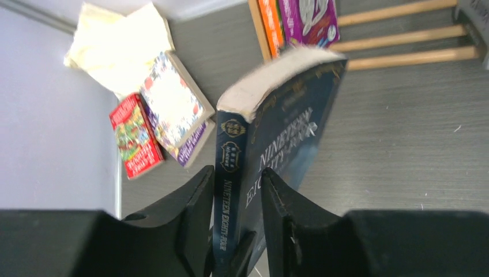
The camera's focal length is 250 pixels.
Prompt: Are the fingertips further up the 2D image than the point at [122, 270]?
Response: Yes.

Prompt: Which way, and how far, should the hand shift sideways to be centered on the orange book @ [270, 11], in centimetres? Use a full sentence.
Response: I need to move sideways to line up with the orange book @ [270, 11], and the move is 4.3 centimetres to the right.

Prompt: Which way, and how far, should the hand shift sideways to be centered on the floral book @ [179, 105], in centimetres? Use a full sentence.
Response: I need to move sideways to line up with the floral book @ [179, 105], and the move is 13.7 centimetres to the left.

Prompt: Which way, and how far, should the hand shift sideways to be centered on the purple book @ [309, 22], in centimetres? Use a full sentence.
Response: I need to move sideways to line up with the purple book @ [309, 22], and the move is 10.2 centimetres to the right.

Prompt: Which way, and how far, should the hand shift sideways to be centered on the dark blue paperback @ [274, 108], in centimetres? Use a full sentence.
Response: I need to move sideways to line up with the dark blue paperback @ [274, 108], and the move is 2.2 centimetres to the right.

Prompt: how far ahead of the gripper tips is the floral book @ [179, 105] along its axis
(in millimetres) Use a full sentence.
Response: Projected onto the approach axis, the distance from the fingertips to the floral book @ [179, 105] comes to 344 millimetres.

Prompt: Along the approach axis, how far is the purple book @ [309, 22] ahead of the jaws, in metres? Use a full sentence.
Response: The fingertips would come level with the purple book @ [309, 22] after a forward move of 0.277 metres.

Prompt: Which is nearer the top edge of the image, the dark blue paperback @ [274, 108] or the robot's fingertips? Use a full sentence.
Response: The dark blue paperback @ [274, 108] is nearer the top of the image than the robot's fingertips.

